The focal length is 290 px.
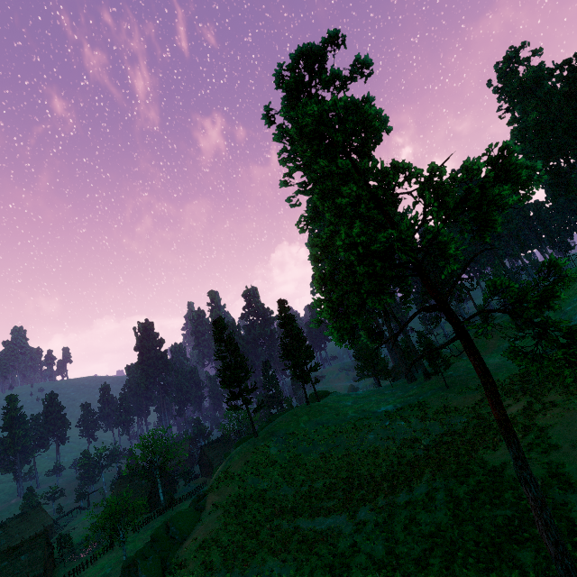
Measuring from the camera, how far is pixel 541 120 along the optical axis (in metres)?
52.8

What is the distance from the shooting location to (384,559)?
1546 cm

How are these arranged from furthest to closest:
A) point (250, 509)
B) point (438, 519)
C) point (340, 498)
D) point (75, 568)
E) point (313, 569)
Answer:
point (75, 568) > point (250, 509) > point (340, 498) > point (313, 569) > point (438, 519)

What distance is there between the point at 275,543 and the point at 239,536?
339cm

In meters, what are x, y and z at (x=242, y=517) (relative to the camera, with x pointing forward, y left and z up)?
(24.73, 3.98, -19.67)

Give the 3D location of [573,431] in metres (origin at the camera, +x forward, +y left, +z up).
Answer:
(17.36, -17.17, -8.60)

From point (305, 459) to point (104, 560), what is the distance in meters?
45.2

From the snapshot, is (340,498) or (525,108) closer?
(340,498)

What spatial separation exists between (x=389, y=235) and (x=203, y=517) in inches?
1263

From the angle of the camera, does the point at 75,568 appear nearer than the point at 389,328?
No

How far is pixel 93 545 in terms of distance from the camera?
6034 centimetres

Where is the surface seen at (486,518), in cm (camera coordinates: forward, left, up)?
(1464, -1004, -1169)

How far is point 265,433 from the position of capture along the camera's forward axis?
37281 millimetres

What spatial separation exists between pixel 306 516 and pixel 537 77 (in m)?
79.0

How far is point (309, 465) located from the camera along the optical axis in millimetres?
30594

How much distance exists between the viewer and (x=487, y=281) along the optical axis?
9.13m

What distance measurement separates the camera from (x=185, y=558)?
22.1 metres

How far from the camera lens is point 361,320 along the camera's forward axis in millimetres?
9492

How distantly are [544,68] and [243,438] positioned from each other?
82.7m

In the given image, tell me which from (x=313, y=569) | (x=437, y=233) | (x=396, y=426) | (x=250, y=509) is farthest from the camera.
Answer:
(x=396, y=426)

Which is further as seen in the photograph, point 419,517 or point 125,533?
point 125,533

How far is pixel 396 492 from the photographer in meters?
19.9

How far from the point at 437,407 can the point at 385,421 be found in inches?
227
